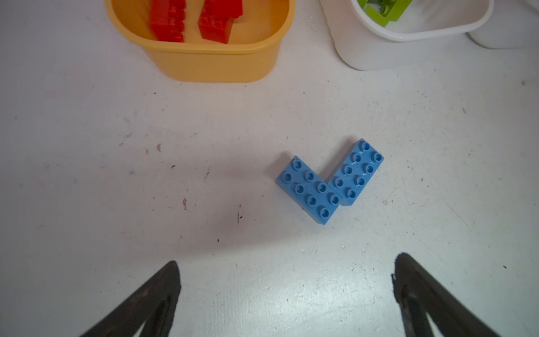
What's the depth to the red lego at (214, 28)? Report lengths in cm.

21.4 cm

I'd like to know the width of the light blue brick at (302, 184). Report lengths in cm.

3.4 cm

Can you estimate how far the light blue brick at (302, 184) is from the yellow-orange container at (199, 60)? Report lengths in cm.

14.5 cm

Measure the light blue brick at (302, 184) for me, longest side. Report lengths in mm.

63 mm

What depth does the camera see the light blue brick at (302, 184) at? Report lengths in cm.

18.4 cm

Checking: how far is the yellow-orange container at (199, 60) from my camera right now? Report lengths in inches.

6.9 in

